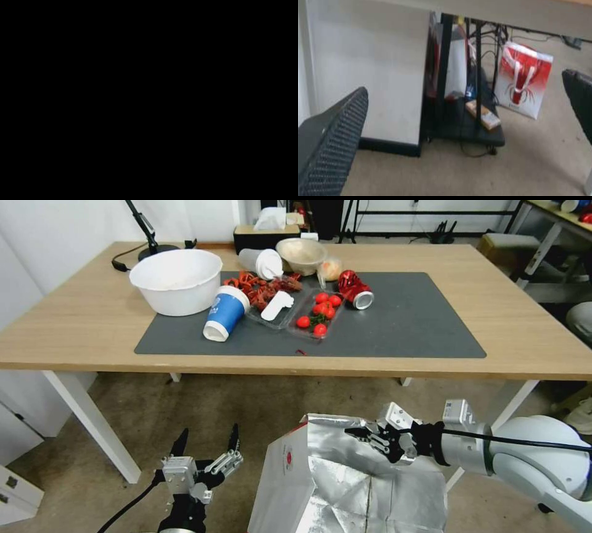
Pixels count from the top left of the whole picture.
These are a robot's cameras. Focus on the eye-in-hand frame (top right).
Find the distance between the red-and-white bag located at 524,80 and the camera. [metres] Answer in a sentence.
Seen from the camera, the red-and-white bag located at 524,80 lies at a depth of 1.390 m.
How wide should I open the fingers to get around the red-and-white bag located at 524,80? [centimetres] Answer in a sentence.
Width-wise, the red-and-white bag located at 524,80 comes in at 28.4 cm.
